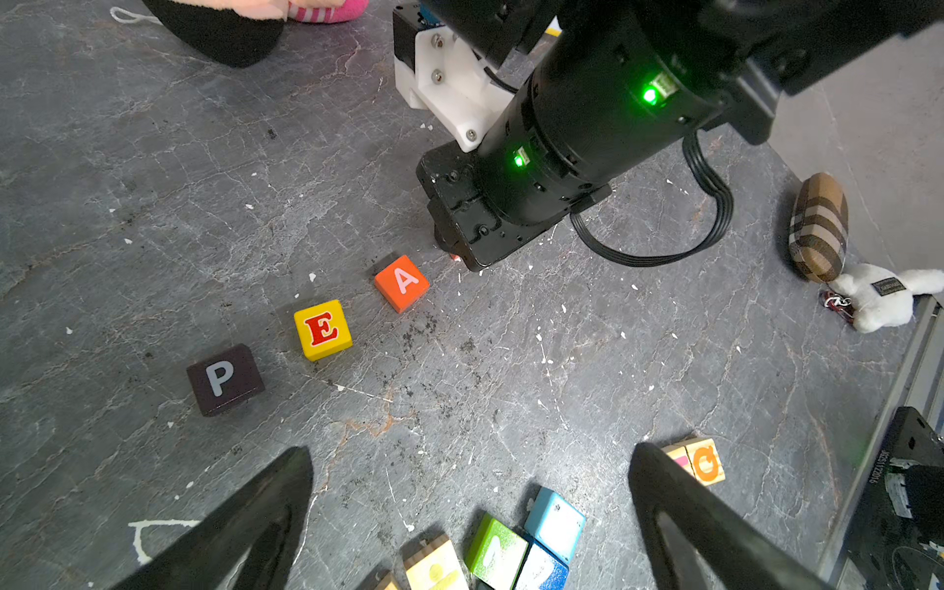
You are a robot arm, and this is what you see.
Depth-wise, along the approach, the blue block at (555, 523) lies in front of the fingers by 6 cm.
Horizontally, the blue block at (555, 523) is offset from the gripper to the right.
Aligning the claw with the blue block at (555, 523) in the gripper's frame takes 6 cm right and 14 cm down.
